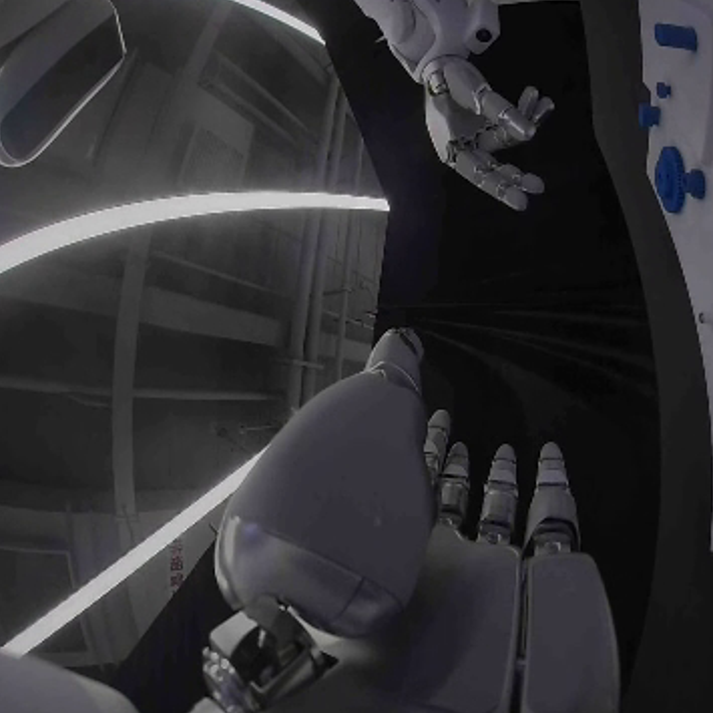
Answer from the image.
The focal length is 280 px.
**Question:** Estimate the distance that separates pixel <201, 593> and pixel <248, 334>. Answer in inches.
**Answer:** 73.8 inches

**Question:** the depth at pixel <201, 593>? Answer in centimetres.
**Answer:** 66.9 centimetres

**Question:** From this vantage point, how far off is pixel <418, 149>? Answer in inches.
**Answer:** 54.2 inches

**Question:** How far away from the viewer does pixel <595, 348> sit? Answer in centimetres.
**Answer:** 70.7 centimetres

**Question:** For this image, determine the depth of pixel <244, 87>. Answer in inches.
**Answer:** 83.0 inches

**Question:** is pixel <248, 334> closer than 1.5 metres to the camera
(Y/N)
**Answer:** N

